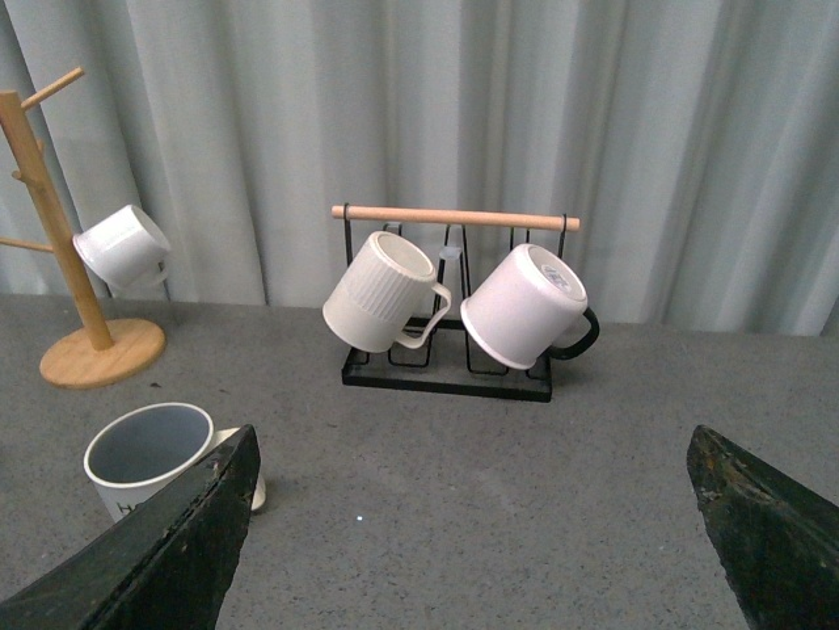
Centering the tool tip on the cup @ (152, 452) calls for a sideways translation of 21 centimeters left.
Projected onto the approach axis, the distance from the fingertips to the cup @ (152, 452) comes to 21 centimeters.
